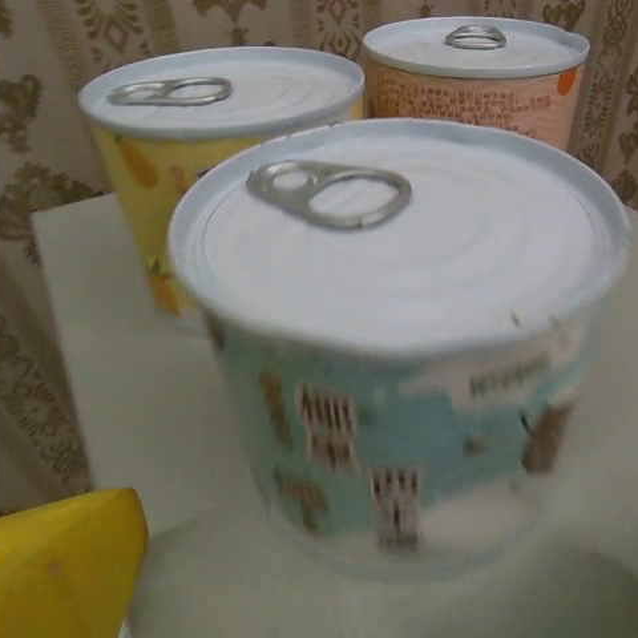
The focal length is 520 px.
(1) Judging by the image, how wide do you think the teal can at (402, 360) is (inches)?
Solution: It's about 2.6in across.
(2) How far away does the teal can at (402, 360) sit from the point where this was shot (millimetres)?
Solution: Somewhere near 63mm.
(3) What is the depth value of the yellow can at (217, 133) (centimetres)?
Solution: The yellow can at (217, 133) sits about 11.5cm away.
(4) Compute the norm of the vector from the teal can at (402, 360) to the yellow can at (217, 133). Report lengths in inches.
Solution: Best guess: 3.2in.
